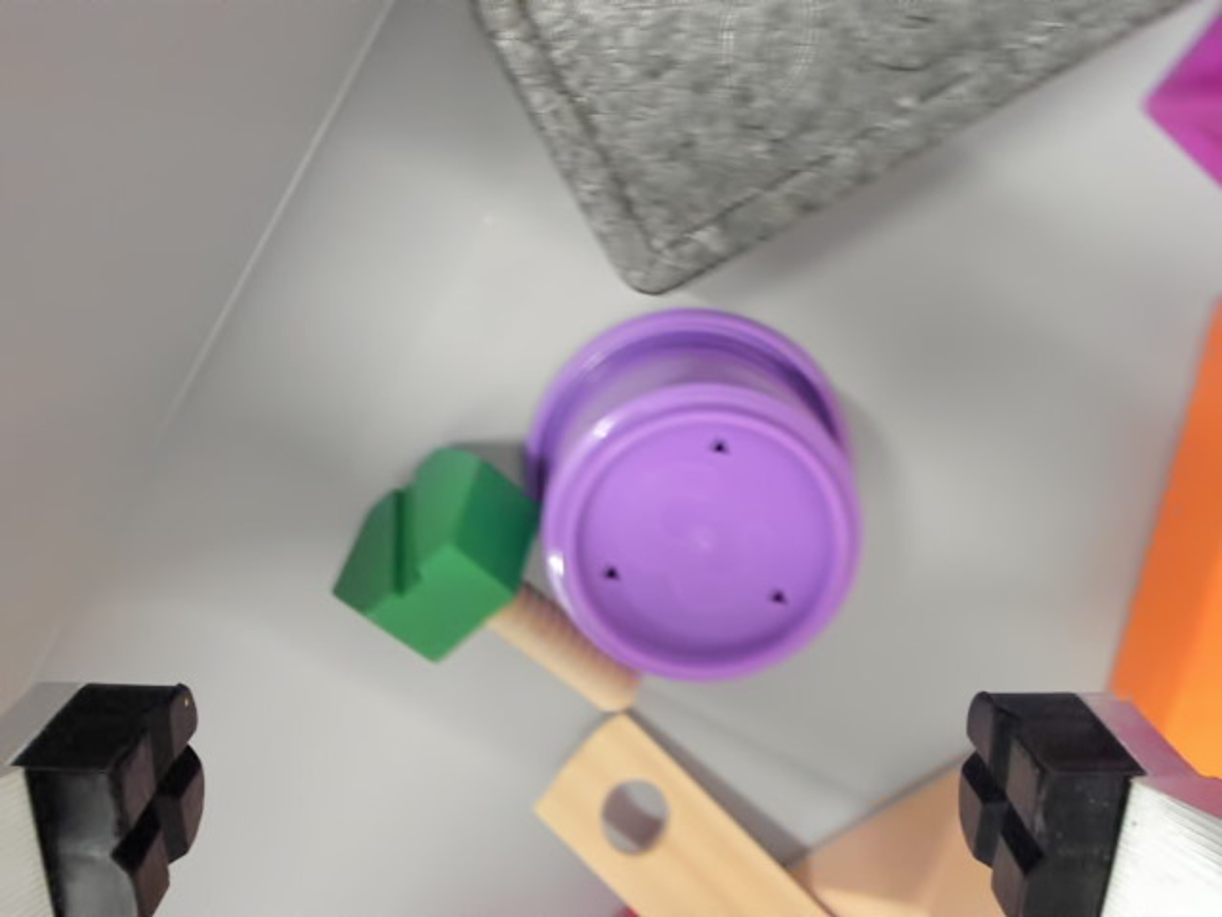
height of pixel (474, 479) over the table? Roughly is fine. About 2 cm
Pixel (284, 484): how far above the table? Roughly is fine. About 0 cm
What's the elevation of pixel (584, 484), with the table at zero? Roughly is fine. About 3 cm
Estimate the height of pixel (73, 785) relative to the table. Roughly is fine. About 9 cm
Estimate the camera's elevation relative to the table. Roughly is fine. About 17 cm
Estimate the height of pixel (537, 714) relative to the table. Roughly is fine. About 0 cm
